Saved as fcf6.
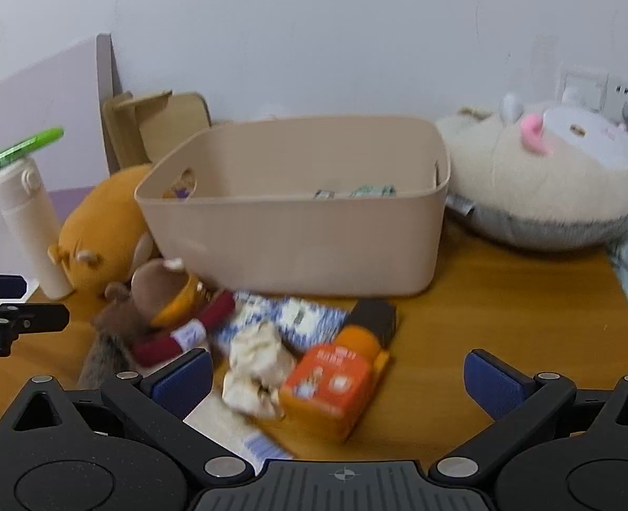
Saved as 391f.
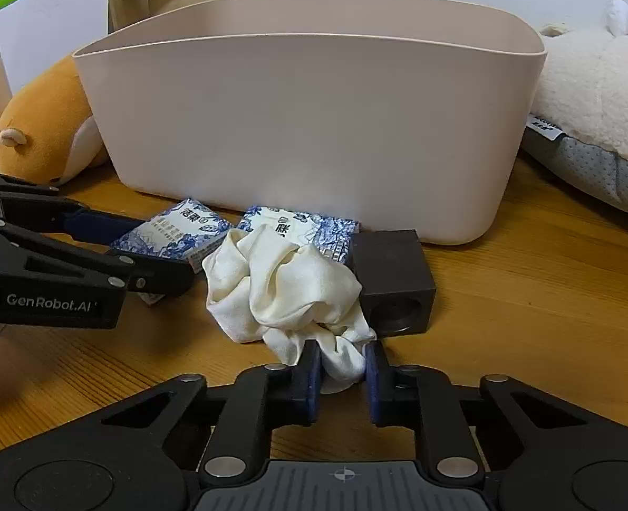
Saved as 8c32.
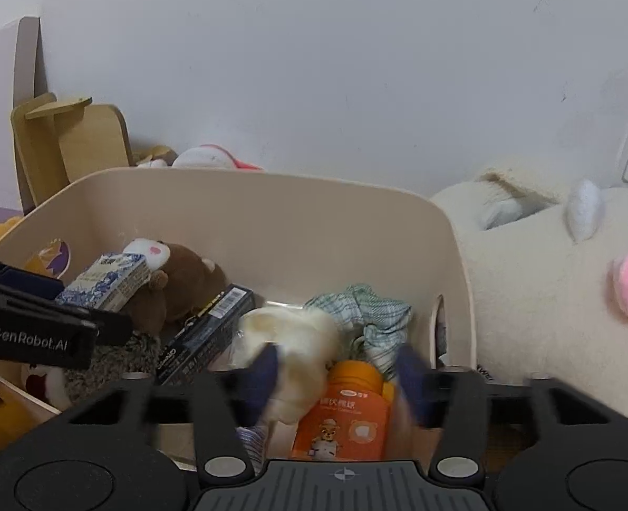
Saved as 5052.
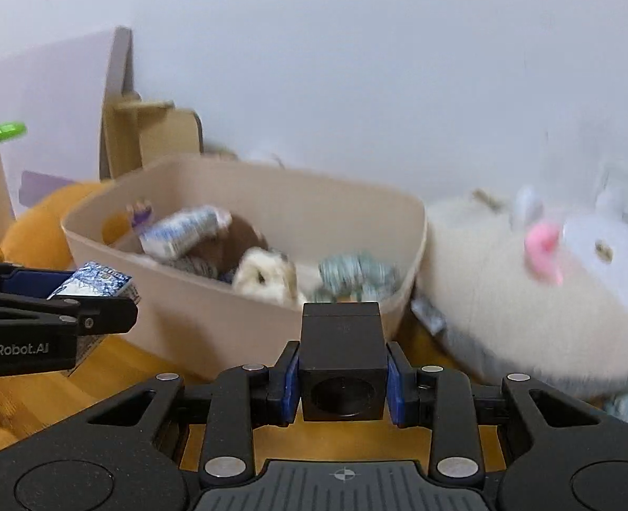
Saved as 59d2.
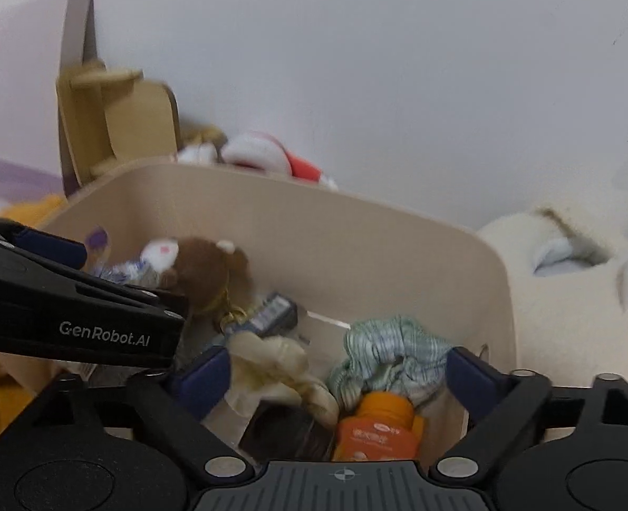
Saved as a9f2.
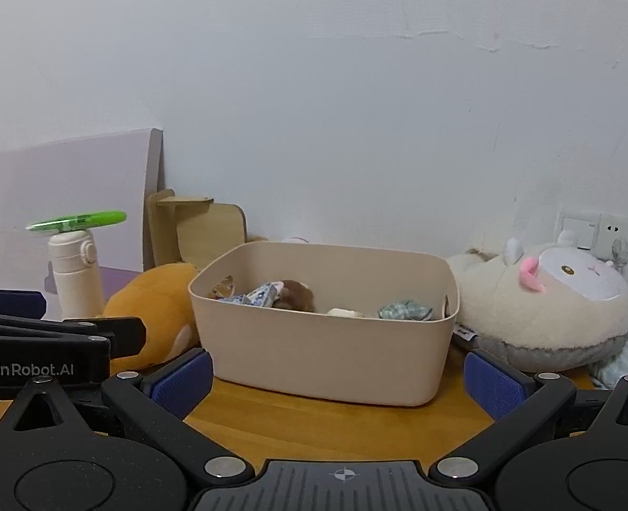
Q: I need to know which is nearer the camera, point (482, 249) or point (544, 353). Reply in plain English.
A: Point (544, 353) sits closer.
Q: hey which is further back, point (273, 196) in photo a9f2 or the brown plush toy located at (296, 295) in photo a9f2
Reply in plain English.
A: Point (273, 196) in photo a9f2 is further away.
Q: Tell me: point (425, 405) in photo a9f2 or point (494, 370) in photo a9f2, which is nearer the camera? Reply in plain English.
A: It's point (494, 370) in photo a9f2.
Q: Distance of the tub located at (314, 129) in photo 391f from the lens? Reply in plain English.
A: It's roughly 17.7cm from the lens.
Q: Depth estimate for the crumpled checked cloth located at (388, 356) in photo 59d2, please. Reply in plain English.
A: The depth is 24.4cm.
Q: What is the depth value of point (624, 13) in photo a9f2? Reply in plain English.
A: 43.8cm from the camera.
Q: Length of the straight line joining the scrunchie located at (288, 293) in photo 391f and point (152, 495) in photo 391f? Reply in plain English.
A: It comes to 8.8cm.
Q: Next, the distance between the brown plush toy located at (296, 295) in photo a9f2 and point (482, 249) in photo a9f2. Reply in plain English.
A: Around 30.8cm.
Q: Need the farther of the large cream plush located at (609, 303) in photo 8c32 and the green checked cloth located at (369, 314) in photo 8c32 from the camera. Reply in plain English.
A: That would be the green checked cloth.
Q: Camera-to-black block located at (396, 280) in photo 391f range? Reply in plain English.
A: Close to 16.1cm.
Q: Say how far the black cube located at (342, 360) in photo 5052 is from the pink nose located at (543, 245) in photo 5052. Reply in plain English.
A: They're about 19.2cm apart.
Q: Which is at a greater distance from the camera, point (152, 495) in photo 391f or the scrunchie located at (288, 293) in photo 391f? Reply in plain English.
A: The more distant is the scrunchie located at (288, 293) in photo 391f.
